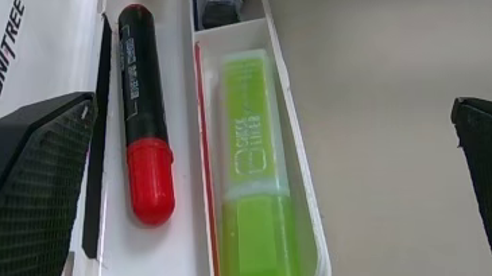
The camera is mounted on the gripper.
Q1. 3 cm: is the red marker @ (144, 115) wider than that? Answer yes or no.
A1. no

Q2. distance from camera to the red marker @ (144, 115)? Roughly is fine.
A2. around 22 cm

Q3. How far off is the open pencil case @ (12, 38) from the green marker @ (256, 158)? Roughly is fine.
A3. around 10 cm

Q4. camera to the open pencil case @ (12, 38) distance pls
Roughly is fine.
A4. around 21 cm

